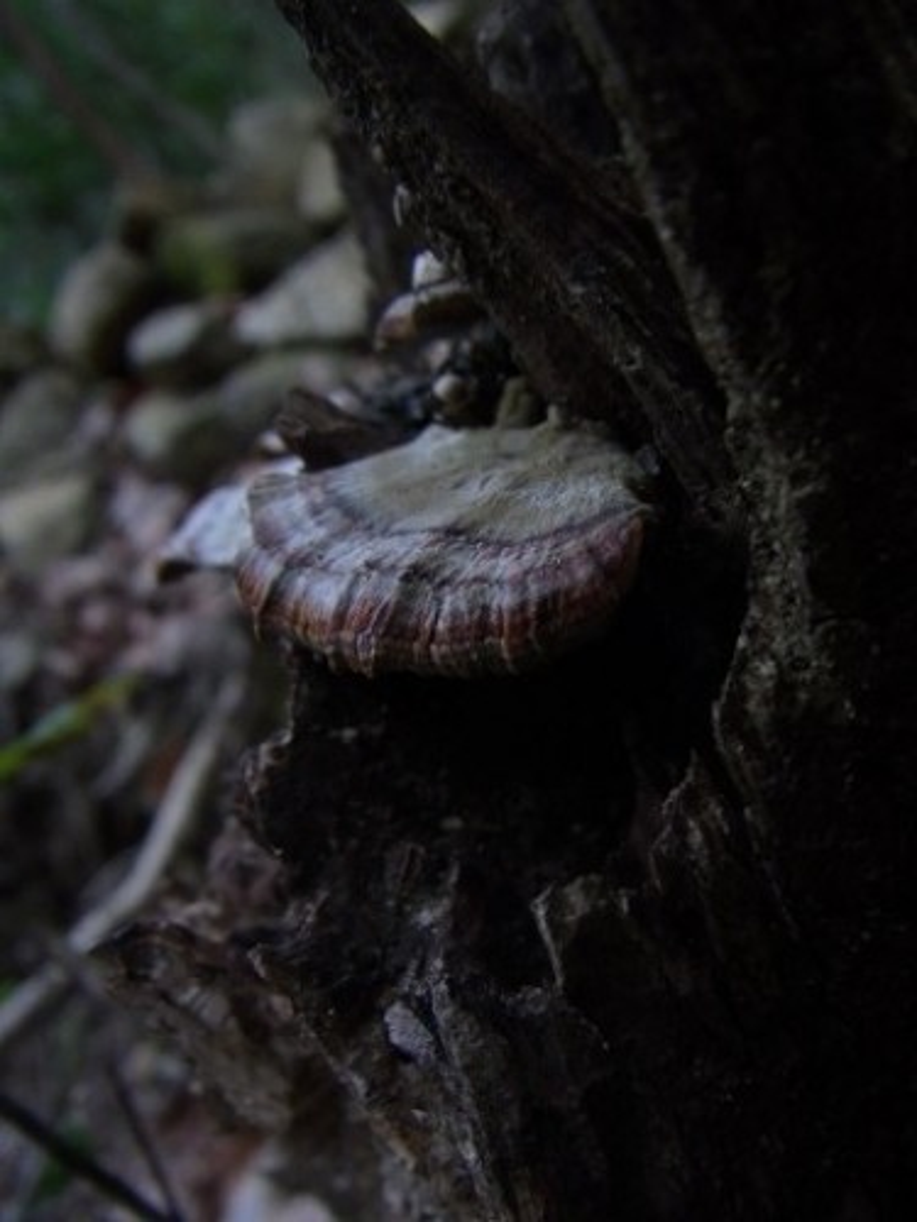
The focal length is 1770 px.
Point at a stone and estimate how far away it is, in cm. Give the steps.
Location: (231, 248)
Opposite edges: (157, 262), (311, 235)
Span in the image = sqrt((311 - 157)^2 + (262 - 235)^2) = 156 px
Real span: about 10.0 cm
Distance from the camera = focal length * real span / span in the image = 1770 * 10.0 / 156 = 113.5 cm
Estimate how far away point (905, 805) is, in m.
0.36
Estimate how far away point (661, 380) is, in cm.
36.8
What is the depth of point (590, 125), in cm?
42.3
